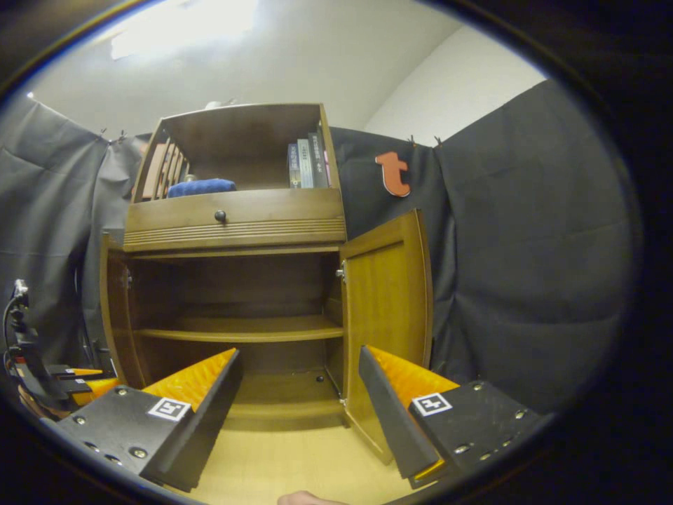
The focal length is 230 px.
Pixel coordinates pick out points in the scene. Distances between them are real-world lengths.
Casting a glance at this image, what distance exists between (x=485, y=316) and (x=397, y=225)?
967 millimetres

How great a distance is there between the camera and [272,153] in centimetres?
84.3

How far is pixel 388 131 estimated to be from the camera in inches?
73.87

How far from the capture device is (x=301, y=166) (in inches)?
25.21

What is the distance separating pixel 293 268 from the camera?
84.0cm

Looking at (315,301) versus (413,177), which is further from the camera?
(413,177)

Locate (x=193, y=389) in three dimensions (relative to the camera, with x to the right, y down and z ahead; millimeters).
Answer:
(-69, 81, 78)

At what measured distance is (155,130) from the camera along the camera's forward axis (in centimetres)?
45.6

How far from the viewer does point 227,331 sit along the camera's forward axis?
1.584 ft

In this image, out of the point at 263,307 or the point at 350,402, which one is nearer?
the point at 350,402

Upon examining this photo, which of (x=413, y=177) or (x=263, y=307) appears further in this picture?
(x=413, y=177)

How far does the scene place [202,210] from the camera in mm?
428

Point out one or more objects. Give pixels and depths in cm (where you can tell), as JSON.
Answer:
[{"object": "brown wooden shoe cabinet", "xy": [235, 224], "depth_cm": 44.3}, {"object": "blue cloth", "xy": [202, 187], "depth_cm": 45.5}, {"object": "light wooden floor", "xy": [282, 456]}]

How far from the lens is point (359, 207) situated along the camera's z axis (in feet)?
3.214

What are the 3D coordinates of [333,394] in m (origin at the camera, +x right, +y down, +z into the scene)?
(0.011, 0.487, 0.563)

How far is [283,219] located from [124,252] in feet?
1.294

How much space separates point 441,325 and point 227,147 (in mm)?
1368

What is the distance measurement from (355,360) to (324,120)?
771mm
